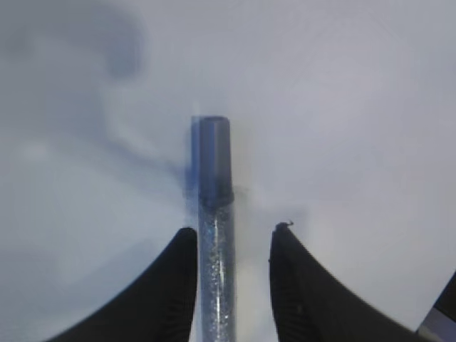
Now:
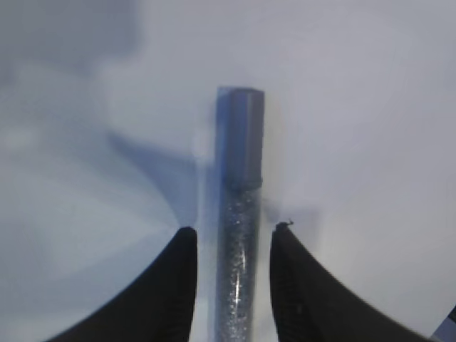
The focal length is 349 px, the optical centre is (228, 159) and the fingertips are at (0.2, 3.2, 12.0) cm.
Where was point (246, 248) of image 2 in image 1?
[223, 258]
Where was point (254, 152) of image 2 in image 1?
[224, 172]
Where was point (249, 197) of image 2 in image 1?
[222, 212]
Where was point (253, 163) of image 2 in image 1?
[224, 182]
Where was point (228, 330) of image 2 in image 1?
[211, 337]
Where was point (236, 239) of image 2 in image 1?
[213, 251]
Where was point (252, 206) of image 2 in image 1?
[225, 220]
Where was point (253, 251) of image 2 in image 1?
[229, 260]
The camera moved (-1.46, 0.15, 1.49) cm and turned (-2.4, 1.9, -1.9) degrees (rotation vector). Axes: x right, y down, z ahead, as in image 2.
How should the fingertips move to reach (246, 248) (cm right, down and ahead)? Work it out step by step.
In image 1: (223, 258)
Lens distortion: small
With the camera's turn undone = (223, 258) rotated by (2.4, -1.9, 1.9) degrees = (209, 242)
Shift in x = 209 - 246 = -37 px
Pixels from centre = 209 - 228 = -19 px
Depth = (focal length * move right - pixels from centre * move ahead) / shift = (349 * (-1.46) - (-19) * 1.49) / (-37) = (-509.54 - (-28.31)) / (-37) = -481.23 / (-37) = 13.0 cm
Right of the camera = (x - centre x) * depth / focal length = (246 - 228) * 13.0 / 349 = 0.7 cm
Down from the camera = (y - centre y) * depth / focal length = (248 - 159) * 13.0 / 349 = 3.3 cm
From the fingertips = (right, down, depth) - fingertips = (0.7, 3.3, 13.0) - (0.2, 3.2, 12.0) = (0.5, 0.1, 1.0) cm
Between the fingers? maybe
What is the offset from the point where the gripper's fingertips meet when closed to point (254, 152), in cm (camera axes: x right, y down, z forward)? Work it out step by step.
In image 1: (224, 172)
Lens distortion: small
With the camera's turn undone = (224, 172) rotated by (2.4, -1.9, 1.9) degrees = (212, 157)
Shift in x = 212 - 254 = -42 px
Pixels from centre = 212 - 228 = -16 px
Depth = (focal length * move right - pixels from centre * move ahead) / shift = (349 * (-1.46) - (-16) * 1.49) / (-42) = (-509.54 - (-23.84)) / (-42) = -485.7 / (-42) = 11.6 cm
Right of the camera = (x - centre x) * depth / focal length = (254 - 228) * 11.6 / 349 = 0.9 cm
Down from the camera = (y - centre y) * depth / focal length = (152 - 159) * 11.6 / 349 = -0.2 cm
From the fingertips = (right, down, depth) - fingertips = (0.9, -0.2, 11.6) - (0.2, 3.2, 12.0) = (0.7, -3.4, -0.4) cm
Between the fingers? no
